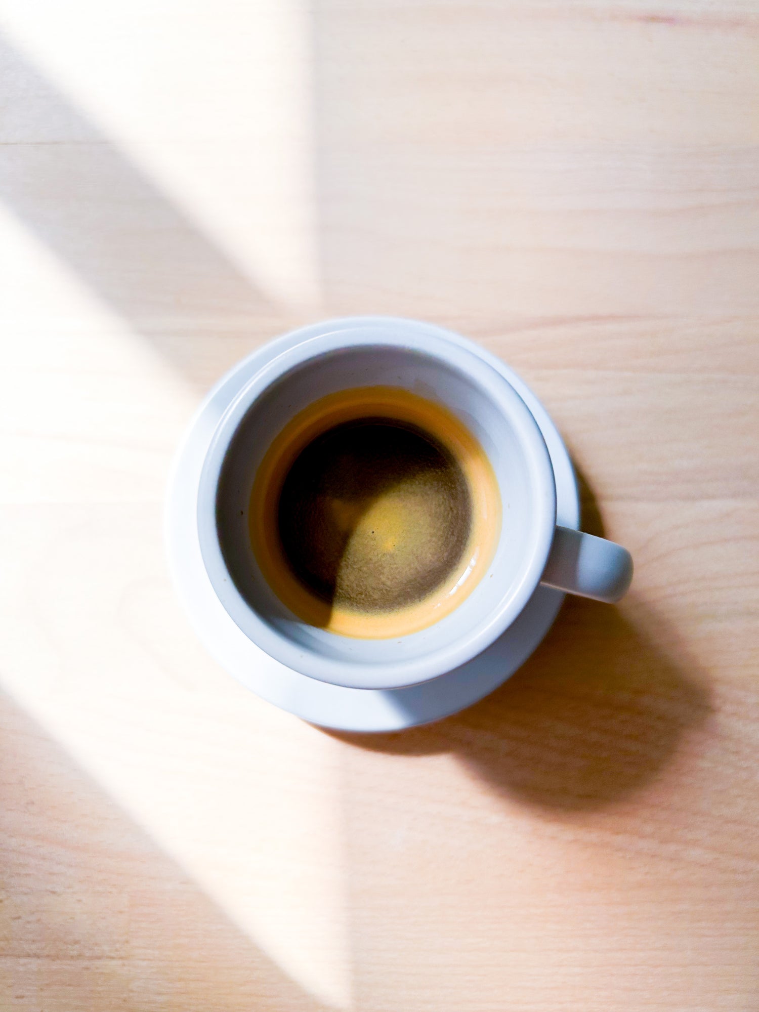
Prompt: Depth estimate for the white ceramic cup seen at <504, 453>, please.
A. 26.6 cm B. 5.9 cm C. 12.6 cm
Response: A

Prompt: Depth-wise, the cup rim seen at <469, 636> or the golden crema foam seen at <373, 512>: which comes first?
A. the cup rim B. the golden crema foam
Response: A

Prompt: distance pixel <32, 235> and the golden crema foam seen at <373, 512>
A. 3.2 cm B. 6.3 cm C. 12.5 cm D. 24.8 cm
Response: C

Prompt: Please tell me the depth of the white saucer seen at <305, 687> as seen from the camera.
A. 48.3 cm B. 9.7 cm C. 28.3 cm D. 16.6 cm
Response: C

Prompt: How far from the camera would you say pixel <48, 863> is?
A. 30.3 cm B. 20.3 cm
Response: A

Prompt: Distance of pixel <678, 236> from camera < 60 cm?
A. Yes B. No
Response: A

